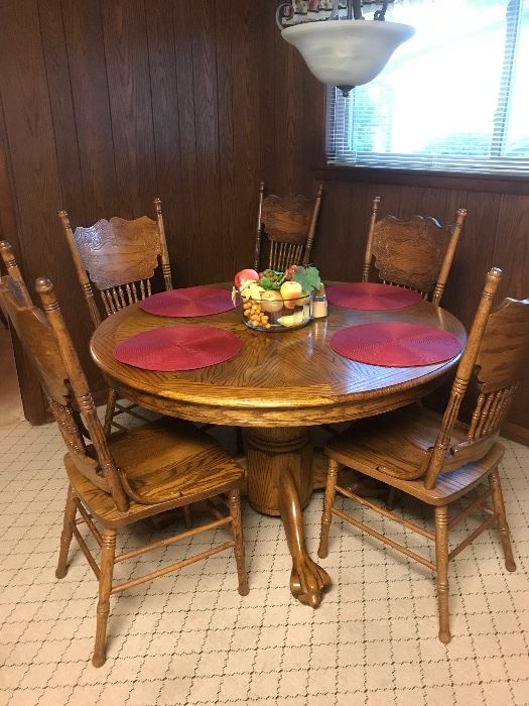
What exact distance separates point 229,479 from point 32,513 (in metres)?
1.04

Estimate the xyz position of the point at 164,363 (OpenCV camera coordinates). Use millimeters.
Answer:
(-278, 29, 1601)

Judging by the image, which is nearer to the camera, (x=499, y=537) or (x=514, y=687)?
(x=514, y=687)

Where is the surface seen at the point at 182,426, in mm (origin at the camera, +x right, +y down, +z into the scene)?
(-277, 248, 1953)

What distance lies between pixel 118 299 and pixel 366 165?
1.42m

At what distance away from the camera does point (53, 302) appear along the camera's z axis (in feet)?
4.07

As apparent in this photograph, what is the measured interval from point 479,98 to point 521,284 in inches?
32.0

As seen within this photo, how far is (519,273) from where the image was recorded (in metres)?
2.44

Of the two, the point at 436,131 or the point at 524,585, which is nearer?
the point at 524,585

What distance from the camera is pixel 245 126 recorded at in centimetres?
330

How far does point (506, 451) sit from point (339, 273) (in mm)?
1272

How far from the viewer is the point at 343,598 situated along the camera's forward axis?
71.3 inches

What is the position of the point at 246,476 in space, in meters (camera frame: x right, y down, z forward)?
(-0.07, 0.47, 2.18)

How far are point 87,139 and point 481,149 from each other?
1.80 m

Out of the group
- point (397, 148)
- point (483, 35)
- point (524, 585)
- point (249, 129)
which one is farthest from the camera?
point (249, 129)

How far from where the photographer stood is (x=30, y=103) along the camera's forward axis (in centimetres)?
253

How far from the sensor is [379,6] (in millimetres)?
2377

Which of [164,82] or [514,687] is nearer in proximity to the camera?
[514,687]

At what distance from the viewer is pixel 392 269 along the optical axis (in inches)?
98.4

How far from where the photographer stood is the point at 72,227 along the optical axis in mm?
2773

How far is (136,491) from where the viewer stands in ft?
5.19

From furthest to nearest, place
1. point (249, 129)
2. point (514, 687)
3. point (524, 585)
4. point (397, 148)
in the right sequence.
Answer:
point (249, 129)
point (397, 148)
point (524, 585)
point (514, 687)

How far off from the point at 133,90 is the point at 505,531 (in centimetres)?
254
